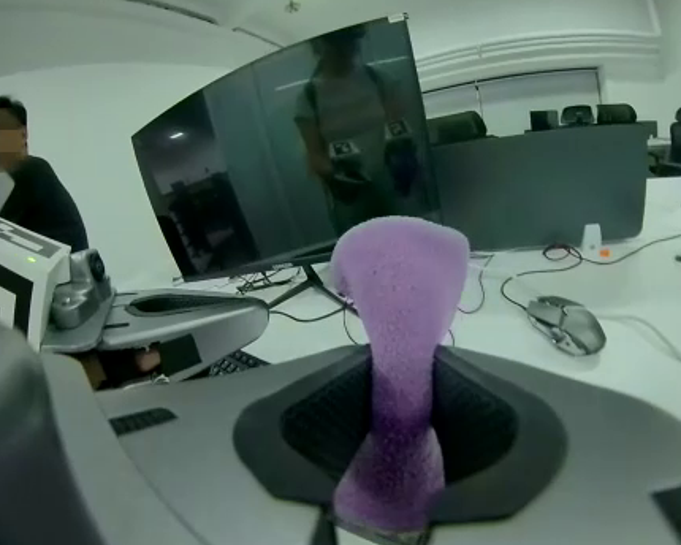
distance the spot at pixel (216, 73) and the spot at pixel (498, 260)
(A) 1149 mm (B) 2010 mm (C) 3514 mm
(C)
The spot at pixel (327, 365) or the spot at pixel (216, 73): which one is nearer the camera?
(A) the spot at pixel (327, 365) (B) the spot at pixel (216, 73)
(A)
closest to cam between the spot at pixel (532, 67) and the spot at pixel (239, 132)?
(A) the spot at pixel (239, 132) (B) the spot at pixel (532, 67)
(A)
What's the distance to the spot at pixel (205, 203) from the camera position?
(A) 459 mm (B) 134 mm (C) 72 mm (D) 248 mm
(A)
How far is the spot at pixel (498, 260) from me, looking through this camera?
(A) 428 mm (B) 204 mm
(A)
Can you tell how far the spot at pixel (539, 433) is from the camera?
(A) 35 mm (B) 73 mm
(A)
